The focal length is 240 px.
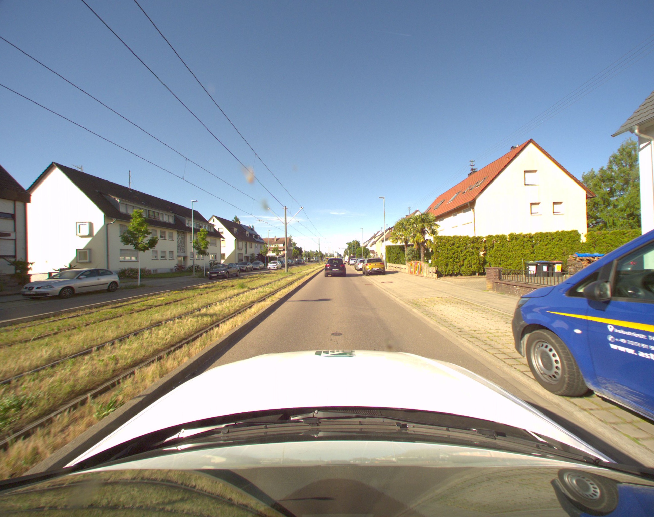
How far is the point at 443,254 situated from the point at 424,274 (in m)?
2.13

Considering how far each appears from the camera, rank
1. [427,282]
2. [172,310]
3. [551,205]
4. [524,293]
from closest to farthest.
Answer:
[524,293] → [172,310] → [427,282] → [551,205]

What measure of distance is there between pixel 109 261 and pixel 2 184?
939cm

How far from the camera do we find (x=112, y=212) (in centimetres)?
2523

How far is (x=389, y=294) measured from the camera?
1041 cm

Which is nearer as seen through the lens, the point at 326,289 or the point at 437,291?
the point at 437,291

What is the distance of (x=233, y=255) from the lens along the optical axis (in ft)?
178

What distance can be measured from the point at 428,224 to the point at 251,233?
184 ft

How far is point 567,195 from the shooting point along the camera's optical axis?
2015cm

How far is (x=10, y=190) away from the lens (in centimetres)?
1707

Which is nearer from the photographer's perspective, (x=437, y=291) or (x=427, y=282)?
(x=437, y=291)

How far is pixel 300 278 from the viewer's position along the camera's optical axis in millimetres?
19051

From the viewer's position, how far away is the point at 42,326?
596cm

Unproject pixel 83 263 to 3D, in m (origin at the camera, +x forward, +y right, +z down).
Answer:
(24.17, -24.46, 0.66)

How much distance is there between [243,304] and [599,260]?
844 centimetres

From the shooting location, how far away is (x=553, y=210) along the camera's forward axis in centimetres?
2017

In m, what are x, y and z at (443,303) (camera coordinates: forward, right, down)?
(7.83, 3.57, 1.47)

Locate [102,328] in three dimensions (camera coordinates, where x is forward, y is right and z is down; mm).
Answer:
(5589, -5224, 1604)

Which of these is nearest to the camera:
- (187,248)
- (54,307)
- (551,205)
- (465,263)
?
(54,307)

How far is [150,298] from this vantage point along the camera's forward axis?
10468 mm

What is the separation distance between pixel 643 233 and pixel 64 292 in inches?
731

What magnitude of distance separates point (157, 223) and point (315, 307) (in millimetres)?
32310
